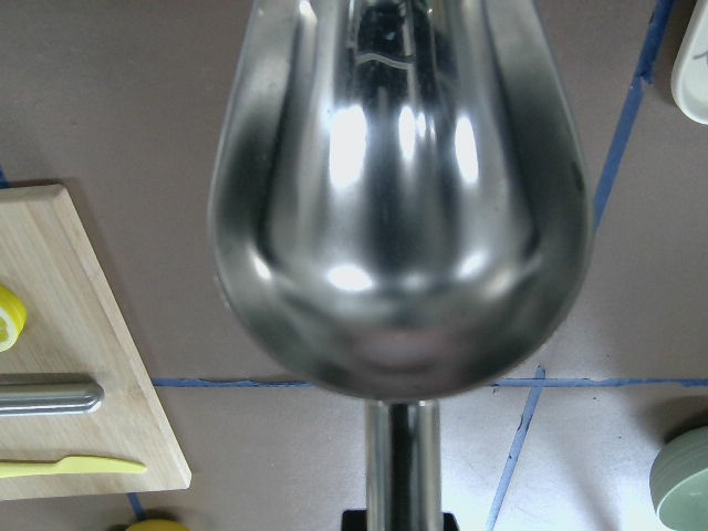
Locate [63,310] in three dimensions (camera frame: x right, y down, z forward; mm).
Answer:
(-211, 34, 370)

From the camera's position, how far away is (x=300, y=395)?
17.94 inches

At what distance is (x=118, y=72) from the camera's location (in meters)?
0.29

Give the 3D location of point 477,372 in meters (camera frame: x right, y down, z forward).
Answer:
(0.028, 0.025, 0.117)

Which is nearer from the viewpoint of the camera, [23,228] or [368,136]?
[368,136]

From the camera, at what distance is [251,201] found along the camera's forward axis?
0.12m

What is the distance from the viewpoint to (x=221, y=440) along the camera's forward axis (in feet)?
1.61

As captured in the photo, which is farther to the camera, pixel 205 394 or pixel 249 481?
pixel 249 481

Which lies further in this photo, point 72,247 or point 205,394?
point 205,394

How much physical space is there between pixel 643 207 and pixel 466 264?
29.9 centimetres

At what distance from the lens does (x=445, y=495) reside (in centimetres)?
55.6

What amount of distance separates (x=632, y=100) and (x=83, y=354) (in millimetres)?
423

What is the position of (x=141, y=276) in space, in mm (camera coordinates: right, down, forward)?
(-157, 9, 375)

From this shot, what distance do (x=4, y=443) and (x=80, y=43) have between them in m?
0.37

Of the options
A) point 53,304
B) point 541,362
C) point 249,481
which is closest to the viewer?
point 53,304

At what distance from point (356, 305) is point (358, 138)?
36mm

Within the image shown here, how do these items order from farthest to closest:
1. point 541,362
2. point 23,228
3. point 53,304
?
point 541,362, point 53,304, point 23,228

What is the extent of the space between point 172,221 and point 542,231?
28.1 cm

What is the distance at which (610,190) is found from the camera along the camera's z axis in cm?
34.2

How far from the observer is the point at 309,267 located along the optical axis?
4.38 inches

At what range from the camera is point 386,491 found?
0.11 meters

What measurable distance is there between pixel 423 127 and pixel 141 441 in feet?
1.48

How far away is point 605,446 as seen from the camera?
1.673ft
